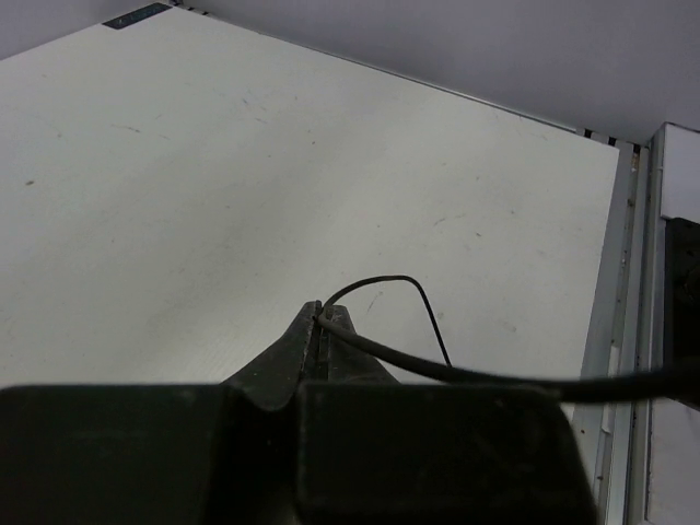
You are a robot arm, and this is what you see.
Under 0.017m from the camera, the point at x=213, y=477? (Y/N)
N

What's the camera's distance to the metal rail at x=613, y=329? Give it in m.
0.34m

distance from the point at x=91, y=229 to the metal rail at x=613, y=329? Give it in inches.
17in

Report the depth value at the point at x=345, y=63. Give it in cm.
58cm

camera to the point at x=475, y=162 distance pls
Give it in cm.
46cm

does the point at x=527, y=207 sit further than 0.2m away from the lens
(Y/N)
Y

